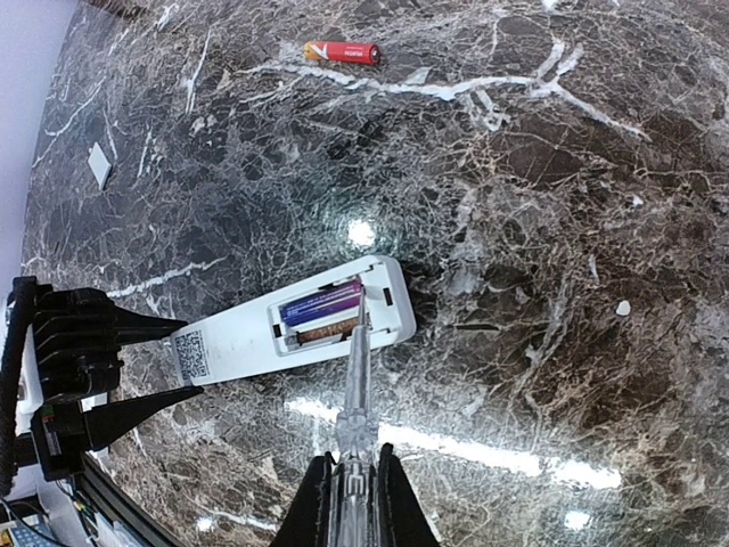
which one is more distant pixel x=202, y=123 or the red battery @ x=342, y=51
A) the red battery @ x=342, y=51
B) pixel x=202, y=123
B
